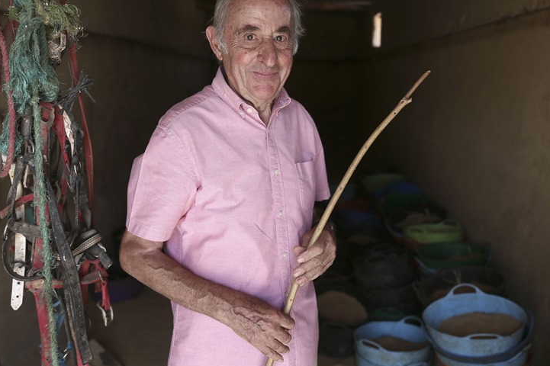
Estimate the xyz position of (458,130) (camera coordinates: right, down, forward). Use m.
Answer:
(1.64, -0.47, 4.49)

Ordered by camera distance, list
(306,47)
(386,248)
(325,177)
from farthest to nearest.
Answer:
(306,47) > (386,248) > (325,177)

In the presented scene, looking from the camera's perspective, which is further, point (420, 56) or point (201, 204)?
point (420, 56)

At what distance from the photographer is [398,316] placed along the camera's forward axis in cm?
365

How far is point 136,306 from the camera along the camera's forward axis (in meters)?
4.34

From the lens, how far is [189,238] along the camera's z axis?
4.79 feet

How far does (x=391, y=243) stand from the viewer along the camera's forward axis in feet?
14.3

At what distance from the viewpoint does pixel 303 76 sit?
1150cm

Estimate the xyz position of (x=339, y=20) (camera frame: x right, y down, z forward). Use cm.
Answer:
(145, -365, 1129)

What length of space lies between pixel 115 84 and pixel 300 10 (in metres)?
3.72

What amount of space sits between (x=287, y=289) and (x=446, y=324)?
6.10 feet

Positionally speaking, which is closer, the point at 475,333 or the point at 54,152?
the point at 54,152

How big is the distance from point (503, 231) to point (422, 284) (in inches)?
26.7

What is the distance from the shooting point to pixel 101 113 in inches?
182

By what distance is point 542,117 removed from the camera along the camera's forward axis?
300 cm

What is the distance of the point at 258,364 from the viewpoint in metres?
1.50

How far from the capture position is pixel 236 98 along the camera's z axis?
1510 millimetres

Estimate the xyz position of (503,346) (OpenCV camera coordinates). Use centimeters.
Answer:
(120, 86, 268)

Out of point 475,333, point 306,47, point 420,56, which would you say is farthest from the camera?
point 306,47

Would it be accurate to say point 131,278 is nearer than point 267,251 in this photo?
No

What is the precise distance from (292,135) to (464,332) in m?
1.89

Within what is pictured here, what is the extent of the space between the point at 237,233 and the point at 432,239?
3.10 metres

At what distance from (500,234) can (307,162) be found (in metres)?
2.48
